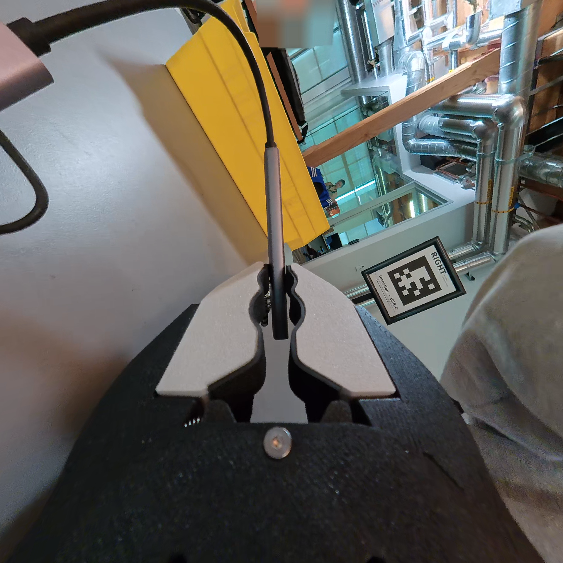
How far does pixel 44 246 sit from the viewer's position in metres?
0.085

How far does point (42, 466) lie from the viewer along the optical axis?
6.4 cm

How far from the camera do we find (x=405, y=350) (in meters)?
0.075

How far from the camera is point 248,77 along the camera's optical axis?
26.5 cm

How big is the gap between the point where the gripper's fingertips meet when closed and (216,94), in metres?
0.259

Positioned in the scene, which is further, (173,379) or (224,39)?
(224,39)

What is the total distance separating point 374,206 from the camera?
154.97 inches

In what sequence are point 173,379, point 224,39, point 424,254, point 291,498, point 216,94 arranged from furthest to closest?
point 424,254, point 216,94, point 224,39, point 173,379, point 291,498

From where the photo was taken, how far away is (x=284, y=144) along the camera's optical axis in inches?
12.06

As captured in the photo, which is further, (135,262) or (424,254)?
(424,254)

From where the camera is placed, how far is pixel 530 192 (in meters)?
2.642

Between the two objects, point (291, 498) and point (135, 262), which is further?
point (135, 262)

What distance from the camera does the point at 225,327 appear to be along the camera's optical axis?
0.275 ft

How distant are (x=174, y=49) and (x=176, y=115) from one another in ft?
0.550

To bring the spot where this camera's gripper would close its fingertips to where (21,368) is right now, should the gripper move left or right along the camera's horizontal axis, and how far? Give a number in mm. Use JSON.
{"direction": "left", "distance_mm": 73}

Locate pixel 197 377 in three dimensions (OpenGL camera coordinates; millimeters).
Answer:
(-24, -27, -67)

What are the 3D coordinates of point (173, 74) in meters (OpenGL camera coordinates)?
(-0.122, 0.234, -0.266)

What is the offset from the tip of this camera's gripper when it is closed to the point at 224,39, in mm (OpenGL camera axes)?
(-57, 243, -102)

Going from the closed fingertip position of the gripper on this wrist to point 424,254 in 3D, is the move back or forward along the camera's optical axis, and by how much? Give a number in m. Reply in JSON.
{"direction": "forward", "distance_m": 0.775}

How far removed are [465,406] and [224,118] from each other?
0.400m

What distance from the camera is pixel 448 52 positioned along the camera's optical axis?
3.116 meters

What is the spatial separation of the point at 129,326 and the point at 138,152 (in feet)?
0.402

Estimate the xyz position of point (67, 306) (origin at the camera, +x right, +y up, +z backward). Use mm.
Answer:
(-77, -9, -85)

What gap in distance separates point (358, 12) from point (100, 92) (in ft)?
22.183

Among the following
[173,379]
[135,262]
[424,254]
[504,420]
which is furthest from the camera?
[424,254]

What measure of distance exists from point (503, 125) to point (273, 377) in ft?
9.441

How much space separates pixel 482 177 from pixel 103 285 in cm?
334.3
